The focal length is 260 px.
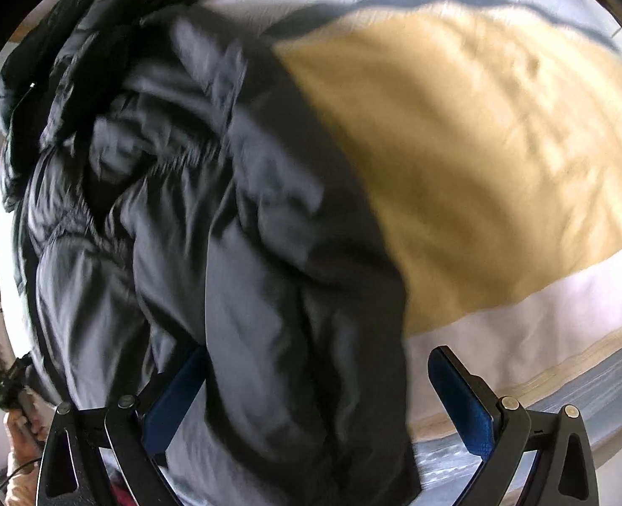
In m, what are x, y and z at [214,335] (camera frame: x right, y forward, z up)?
(-0.037, 0.091, -0.031)

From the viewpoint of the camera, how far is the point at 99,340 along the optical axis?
121 mm

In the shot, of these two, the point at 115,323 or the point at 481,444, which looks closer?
the point at 481,444

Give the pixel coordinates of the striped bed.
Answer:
[502,131]

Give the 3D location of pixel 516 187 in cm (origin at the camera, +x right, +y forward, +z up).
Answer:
(12.2, 11.6, 4.2)

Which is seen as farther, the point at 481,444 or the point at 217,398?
the point at 217,398

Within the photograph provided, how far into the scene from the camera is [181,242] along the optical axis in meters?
0.10

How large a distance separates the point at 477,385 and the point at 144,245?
0.503 feet

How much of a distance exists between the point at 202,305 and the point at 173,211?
4.6cm

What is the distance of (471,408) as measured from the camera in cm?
6.3

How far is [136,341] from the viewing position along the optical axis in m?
0.12

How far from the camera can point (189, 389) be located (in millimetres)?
82

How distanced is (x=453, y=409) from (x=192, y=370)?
0.10 m

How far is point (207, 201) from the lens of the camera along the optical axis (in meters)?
0.10

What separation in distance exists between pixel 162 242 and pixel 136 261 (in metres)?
0.02

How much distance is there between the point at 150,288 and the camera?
0.11 metres

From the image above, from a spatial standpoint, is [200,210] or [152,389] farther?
[200,210]

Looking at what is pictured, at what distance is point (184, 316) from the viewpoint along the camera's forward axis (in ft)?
0.33
